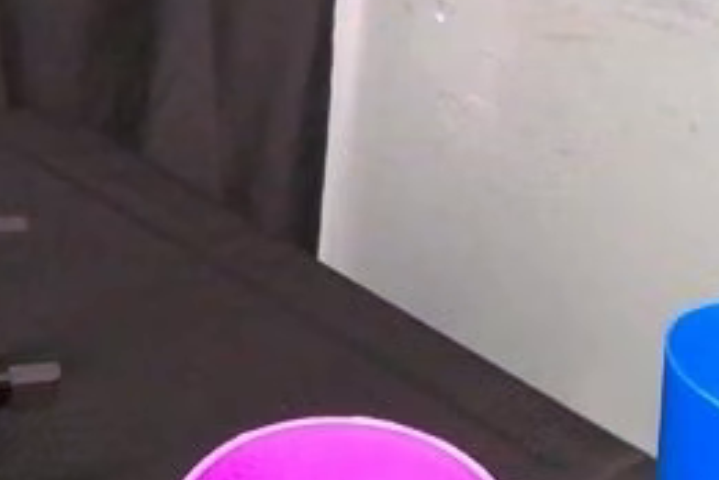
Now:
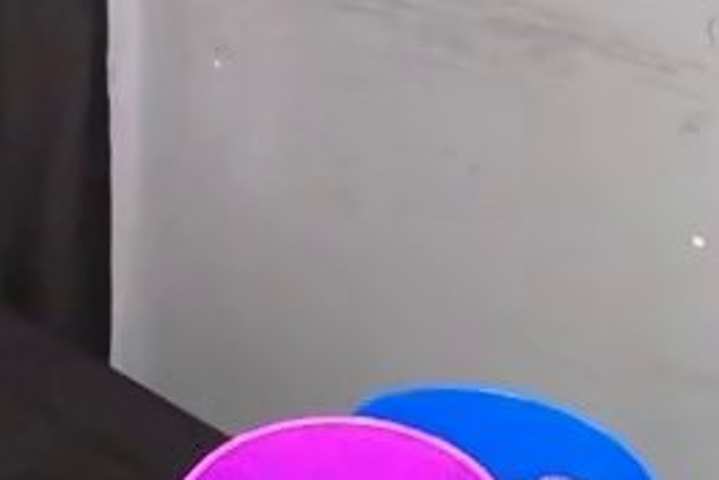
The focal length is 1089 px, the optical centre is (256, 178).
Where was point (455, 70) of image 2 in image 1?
[682, 32]
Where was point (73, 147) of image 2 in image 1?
[298, 90]
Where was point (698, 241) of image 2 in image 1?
out of view
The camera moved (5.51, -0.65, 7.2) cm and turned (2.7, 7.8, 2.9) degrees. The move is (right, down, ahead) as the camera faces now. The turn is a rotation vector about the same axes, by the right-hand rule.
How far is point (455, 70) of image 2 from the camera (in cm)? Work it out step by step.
In image 1: (682, 32)
Lens distortion: small
Corrected for the turn = (682, 32) rotated by (-2.7, -7.8, -2.9) degrees = (511, 72)
Shift in x = 511 − 455 = 56 px
Pixels from centre = 511 − 256 = 255 px
Depth = (focal length × move right − pixels from centre × move ahead) / shift = (1089 × 5.51 − 255 × 7.2) / 56 = (6000.39 − 1836) / 56 = 4164.39 / 56 = 74.4 cm
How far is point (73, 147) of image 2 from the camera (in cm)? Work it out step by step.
In image 1: (298, 90)
Lens distortion: small
Corrected for the turn = (298, 90) rotated by (-2.7, -7.8, -2.9) degrees = (146, 143)
Shift in x = 146 − 73 = 73 px
Pixels from centre = 146 − 256 = -110 px
Depth = (focal length × move right − pixels from centre × move ahead) / shift = (1089 × 5.51 − (-110) × 7.2) / 73 = (6000.39 − (-792)) / 73 = 6792.39 / 73 = 93.0 cm
